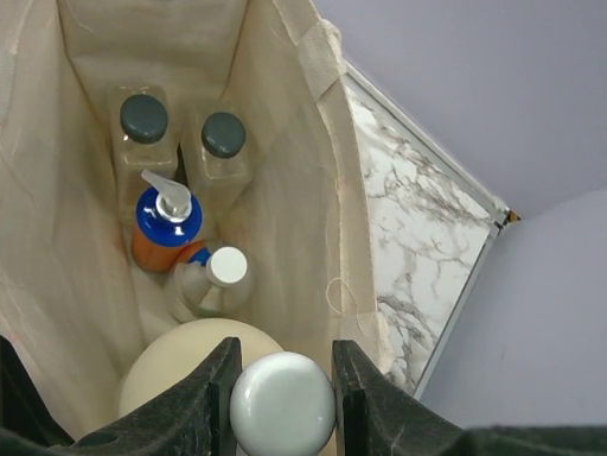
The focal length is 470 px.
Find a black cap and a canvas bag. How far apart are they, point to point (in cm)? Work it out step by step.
Black cap: pixel (144, 113), depth ≈ 35.9 cm
Canvas bag: pixel (49, 279), depth ≈ 30.9 cm
Gap in the image plane ≈ 13.7 cm
Depth gap = 35.9 − 30.9 = 5.0 cm
Distance = √(gap in the image plane² + depth gap²) = √(13.7² + 5.0²) = 14.6 cm
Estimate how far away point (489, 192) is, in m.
0.74
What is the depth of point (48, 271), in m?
0.31
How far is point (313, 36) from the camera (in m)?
0.29
